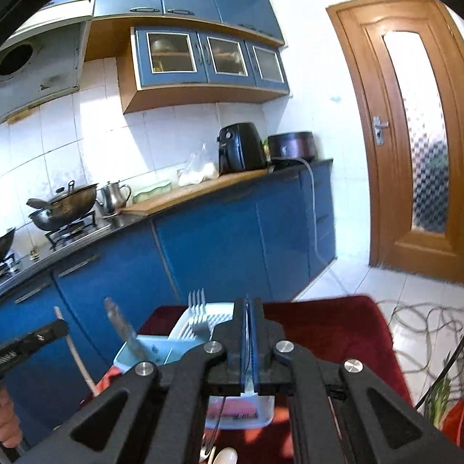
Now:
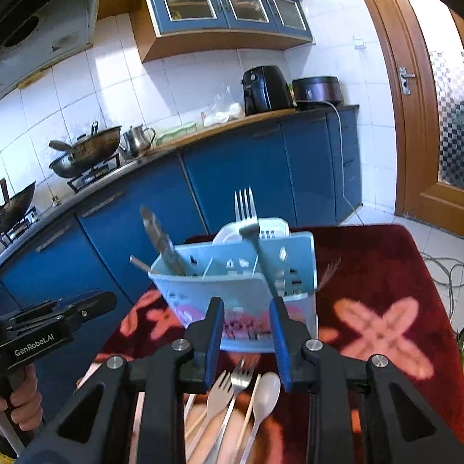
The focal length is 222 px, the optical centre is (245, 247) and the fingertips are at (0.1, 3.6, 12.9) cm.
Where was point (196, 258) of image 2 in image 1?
[158, 347]
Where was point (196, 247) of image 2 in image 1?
[156, 340]
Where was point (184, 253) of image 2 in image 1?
[146, 343]
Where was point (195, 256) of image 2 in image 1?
[156, 346]
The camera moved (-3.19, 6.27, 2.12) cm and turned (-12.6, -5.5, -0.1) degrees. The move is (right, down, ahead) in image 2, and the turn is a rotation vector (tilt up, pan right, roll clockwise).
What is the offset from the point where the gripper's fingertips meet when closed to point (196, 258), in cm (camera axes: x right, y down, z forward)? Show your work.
Match in image 1: (158, 347)
Lens distortion: too large to triangulate
Estimated depth ~ 28.9 cm
Right of the camera = (x - centre x) * depth / focal length = (196 - 245) * 28.9 / 222 = -6.4 cm
Down from the camera = (y - centre y) * depth / focal length = (258 - 247) * 28.9 / 222 = 1.4 cm
Offset = (right, down, depth) - fingertips = (-6.4, 1.4, 28.9) - (0.1, 3.6, 12.9) = (-6.5, -2.2, 16.0) cm
Between the fingers? no
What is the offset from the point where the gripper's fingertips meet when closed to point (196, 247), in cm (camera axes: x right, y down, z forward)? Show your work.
Match in image 1: (156, 340)
Lens distortion: too large to triangulate
Estimated depth ~ 28.0 cm
Right of the camera = (x - centre x) * depth / focal length = (196 - 245) * 28.0 / 222 = -6.2 cm
Down from the camera = (y - centre y) * depth / focal length = (247 - 247) * 28.0 / 222 = 0.0 cm
Offset = (right, down, depth) - fingertips = (-6.2, 0.0, 28.0) - (0.1, 3.6, 12.9) = (-6.3, -3.6, 15.1) cm
Between the fingers? no
